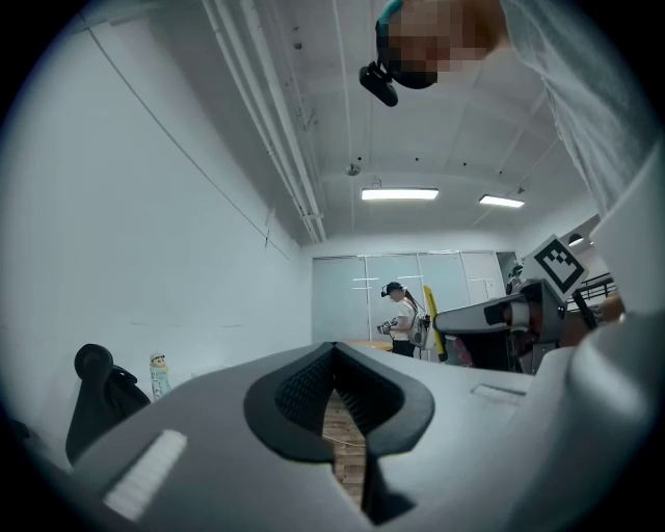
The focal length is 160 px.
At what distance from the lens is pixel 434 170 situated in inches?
96.25

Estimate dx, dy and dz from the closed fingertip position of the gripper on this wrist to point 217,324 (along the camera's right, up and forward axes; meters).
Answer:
(-0.898, -0.412, 0.920)

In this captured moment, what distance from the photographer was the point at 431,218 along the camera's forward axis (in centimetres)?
345.2

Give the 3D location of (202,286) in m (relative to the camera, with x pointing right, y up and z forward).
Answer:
(-0.930, -0.150, 0.938)

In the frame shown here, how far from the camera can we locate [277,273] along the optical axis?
2.18 metres

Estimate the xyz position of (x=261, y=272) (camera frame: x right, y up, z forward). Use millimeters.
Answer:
(-826, -86, 1758)

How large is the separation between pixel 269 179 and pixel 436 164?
9.751ft

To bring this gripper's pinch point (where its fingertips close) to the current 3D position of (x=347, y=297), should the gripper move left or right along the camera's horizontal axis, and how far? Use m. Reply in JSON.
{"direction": "right", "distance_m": 0.311}

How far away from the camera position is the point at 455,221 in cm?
333.6

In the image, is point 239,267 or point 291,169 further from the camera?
point 291,169

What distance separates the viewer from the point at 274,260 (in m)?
2.12

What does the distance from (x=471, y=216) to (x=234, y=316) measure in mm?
5253

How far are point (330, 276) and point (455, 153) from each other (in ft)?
11.16

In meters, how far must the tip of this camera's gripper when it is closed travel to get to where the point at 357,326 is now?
2.91

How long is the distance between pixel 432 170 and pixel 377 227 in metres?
1.68

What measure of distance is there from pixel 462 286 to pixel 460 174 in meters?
2.32

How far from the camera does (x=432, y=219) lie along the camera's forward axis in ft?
11.29

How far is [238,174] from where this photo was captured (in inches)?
53.60

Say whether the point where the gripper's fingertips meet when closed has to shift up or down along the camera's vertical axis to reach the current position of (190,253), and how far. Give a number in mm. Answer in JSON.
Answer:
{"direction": "up", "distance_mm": 139}

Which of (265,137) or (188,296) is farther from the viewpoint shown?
(265,137)

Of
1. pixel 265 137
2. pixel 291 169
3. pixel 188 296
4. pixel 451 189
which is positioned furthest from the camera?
pixel 451 189

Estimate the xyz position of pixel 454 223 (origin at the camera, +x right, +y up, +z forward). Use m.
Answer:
(3.133, 1.059, 3.315)

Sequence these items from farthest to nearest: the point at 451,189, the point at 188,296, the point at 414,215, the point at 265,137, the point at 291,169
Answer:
the point at 414,215
the point at 451,189
the point at 291,169
the point at 265,137
the point at 188,296

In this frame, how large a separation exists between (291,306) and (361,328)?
1.33 m

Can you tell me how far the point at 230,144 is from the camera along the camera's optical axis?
118.0cm

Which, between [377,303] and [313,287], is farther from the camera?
[313,287]

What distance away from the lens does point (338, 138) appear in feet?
6.89
